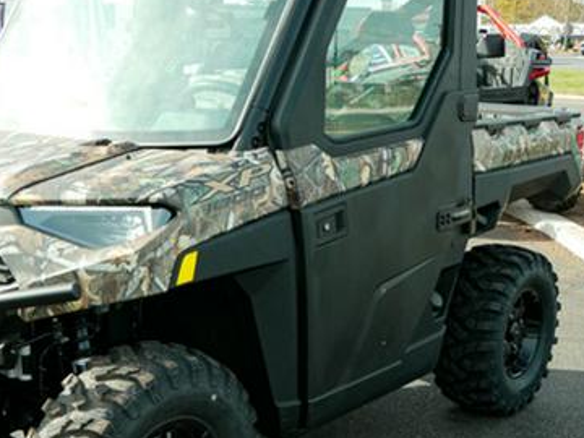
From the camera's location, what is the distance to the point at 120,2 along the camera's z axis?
11.4 feet

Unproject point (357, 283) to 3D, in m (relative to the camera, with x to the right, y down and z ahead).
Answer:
(0.24, 0.24, 3.39)

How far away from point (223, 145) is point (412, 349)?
1406mm

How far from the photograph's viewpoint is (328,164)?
10.6 ft

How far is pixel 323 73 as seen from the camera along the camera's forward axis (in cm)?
320

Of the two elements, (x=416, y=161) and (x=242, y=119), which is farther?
(x=416, y=161)

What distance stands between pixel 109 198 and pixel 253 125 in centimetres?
56

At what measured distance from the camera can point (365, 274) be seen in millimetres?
3425

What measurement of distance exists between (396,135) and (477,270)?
1210 millimetres

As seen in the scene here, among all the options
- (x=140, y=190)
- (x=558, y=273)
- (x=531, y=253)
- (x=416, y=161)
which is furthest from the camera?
(x=558, y=273)

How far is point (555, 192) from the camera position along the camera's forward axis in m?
5.21

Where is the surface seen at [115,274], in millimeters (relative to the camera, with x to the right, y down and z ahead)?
(-519, 165, 2651)

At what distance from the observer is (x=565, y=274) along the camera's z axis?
7.29 metres

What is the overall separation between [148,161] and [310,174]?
1.88ft

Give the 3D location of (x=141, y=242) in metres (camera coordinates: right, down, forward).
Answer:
(-0.45, 0.07, 2.69)

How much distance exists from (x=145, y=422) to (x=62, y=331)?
453 mm

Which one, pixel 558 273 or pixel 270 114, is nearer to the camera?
pixel 270 114

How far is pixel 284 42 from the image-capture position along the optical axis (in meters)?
3.07

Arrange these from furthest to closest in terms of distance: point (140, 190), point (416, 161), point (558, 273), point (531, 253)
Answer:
1. point (558, 273)
2. point (531, 253)
3. point (416, 161)
4. point (140, 190)

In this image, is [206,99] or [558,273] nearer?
[206,99]

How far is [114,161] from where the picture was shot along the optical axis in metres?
2.95

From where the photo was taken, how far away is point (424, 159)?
3689 mm

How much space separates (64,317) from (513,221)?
6.89m
